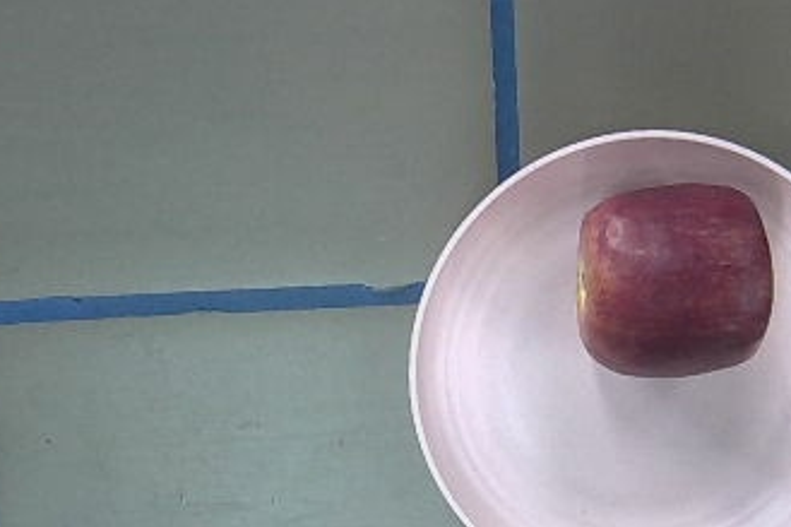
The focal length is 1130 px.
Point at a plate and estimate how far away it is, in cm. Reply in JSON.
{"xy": [655, 511], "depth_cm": 48.9}
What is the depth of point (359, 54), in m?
0.467
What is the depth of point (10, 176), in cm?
47.7
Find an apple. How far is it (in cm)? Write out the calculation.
Position in the image: (674, 280)
Edges: (578, 280), (775, 280)
Span in the image = 775 - 578 = 197 px
Physical span: about 7.1 cm
Distance from the camera = focal length * physical span / span in the image = 1130 * 7.1 / 197 = 40.7 cm
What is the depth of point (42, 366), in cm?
48.9
